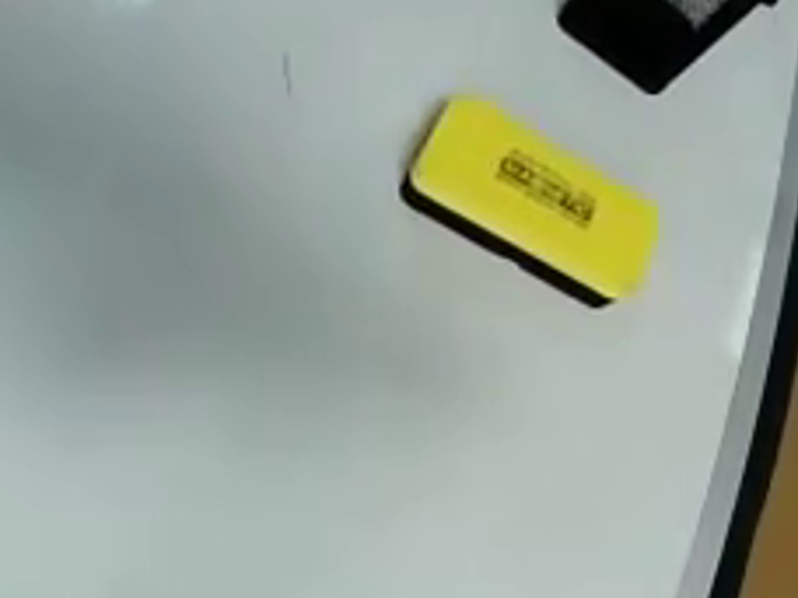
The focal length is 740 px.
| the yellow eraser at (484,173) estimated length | 4 inches. |
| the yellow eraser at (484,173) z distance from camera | 12 inches. |
